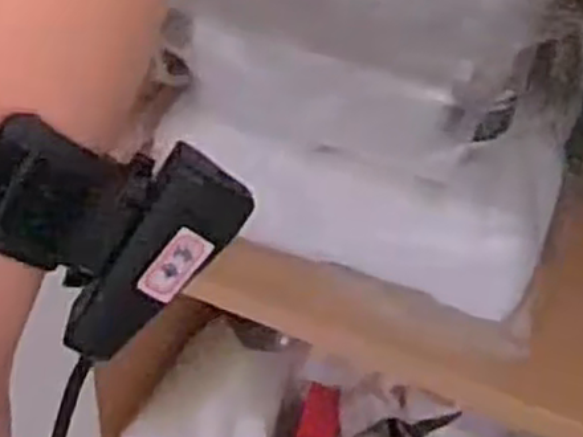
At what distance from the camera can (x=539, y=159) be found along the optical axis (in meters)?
0.490

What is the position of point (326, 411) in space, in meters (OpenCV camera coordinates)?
(0.025, 0.140, 0.685)

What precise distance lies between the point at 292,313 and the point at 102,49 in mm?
231

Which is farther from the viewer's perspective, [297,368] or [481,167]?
[297,368]

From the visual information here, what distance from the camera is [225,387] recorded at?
26.30 inches

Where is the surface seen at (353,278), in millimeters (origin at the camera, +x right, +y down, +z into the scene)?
(30, 29, 462)

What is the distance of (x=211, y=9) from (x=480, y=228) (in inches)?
6.68

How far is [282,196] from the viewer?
50.4 centimetres

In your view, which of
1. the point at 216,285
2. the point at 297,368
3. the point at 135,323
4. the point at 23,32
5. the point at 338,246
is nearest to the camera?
the point at 23,32

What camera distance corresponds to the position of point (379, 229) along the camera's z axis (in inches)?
19.72

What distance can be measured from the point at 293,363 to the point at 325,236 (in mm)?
191

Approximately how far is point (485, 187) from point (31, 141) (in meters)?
0.279

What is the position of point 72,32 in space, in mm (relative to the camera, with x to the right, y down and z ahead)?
(-57, -48, 254)

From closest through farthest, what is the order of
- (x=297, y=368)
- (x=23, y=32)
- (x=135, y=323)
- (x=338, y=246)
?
(x=23, y=32)
(x=135, y=323)
(x=338, y=246)
(x=297, y=368)

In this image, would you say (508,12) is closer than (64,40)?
No

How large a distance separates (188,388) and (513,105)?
1.024 feet

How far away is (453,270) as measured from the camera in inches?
19.21

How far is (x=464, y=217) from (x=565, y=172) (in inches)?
3.13

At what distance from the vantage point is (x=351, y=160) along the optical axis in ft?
1.616

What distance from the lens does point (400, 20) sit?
48.8 cm

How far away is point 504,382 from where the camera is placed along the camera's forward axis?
0.538 meters

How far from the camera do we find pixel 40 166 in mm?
257

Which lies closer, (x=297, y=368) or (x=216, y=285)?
(x=216, y=285)
